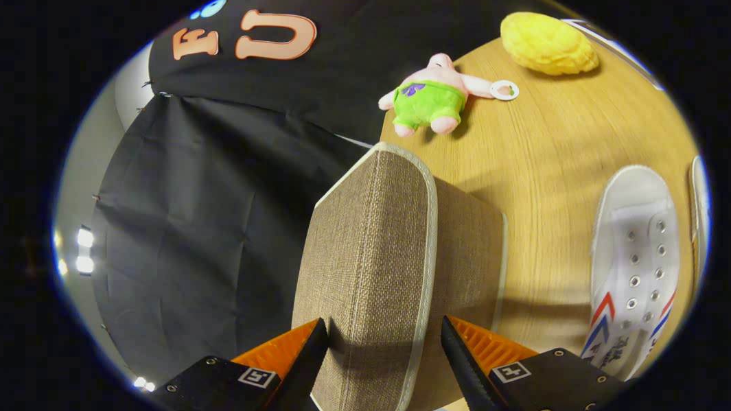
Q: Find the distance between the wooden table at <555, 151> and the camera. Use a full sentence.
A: Relative to the camera, the wooden table at <555, 151> sits at a depth of 20.4 centimeters.
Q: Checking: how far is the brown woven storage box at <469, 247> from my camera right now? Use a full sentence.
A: Measured from the camera, the brown woven storage box at <469, 247> is 20.0 centimeters away.
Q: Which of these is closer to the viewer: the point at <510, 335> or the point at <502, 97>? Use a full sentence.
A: Of the point at <510, 335> and the point at <502, 97>, nearest the camera position is the point at <510, 335>.
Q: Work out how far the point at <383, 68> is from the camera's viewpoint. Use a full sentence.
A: The range from the camera to the point at <383, 68> is 70.9 centimeters.
